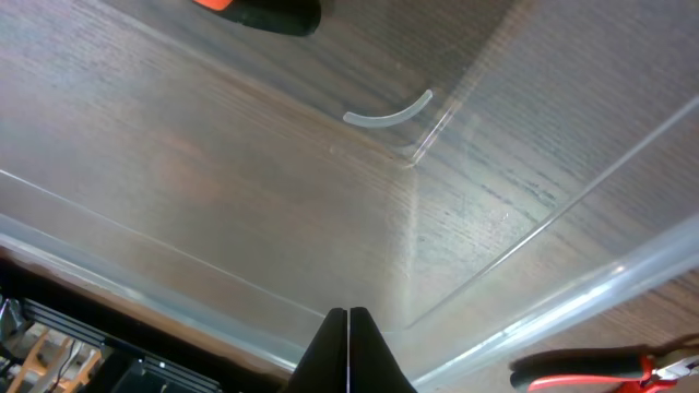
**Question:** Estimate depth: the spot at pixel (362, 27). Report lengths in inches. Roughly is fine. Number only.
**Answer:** 5

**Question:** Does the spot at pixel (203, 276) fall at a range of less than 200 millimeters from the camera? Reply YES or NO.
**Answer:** NO

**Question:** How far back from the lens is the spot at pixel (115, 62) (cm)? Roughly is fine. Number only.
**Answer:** 17

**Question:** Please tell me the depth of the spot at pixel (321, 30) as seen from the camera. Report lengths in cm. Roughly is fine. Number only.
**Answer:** 14

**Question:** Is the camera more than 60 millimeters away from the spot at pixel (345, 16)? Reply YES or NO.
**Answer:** YES

